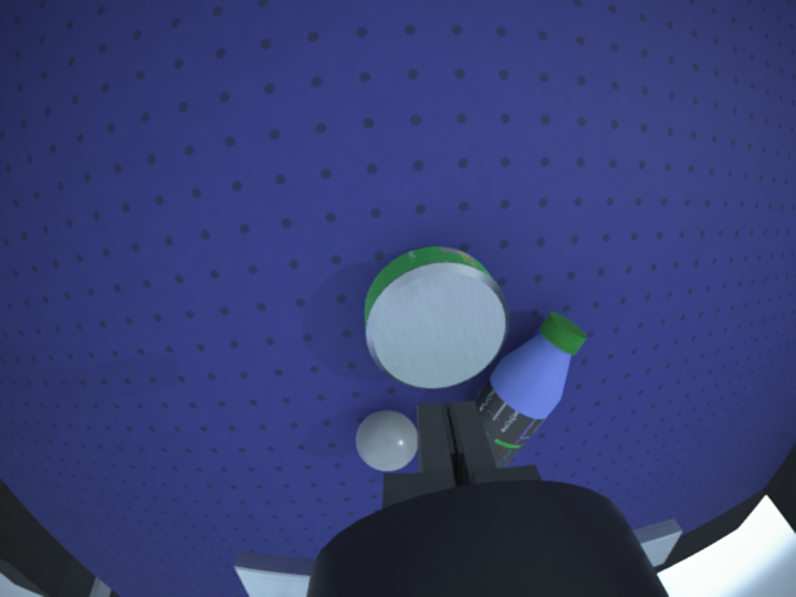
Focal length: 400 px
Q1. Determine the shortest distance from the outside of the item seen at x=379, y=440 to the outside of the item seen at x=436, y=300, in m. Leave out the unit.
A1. 0.036

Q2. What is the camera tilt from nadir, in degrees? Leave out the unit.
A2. 27

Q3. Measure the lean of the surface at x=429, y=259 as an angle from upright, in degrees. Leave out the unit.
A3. 1

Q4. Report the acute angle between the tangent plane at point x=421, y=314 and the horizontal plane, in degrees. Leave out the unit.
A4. 0

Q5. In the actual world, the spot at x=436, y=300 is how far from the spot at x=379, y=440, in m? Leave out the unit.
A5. 0.108

